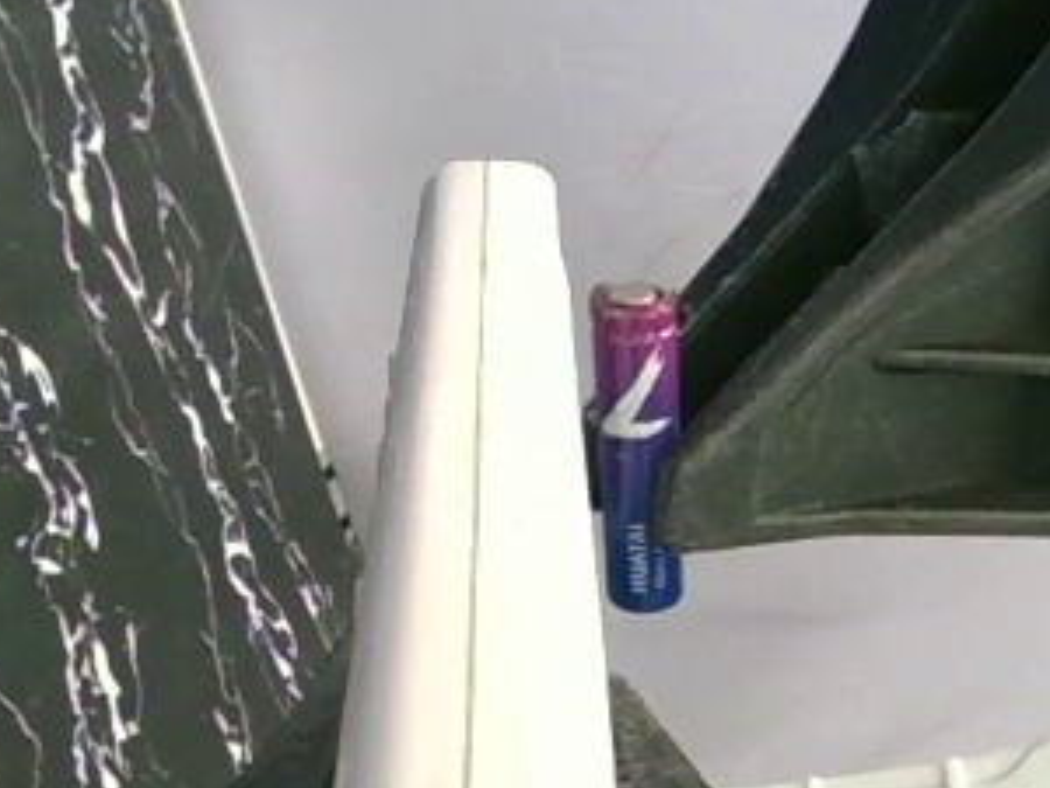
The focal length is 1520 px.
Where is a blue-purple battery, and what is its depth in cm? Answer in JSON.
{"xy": [638, 323], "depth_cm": 18.0}
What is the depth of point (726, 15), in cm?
71.9
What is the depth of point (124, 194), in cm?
62.7
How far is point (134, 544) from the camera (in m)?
0.583
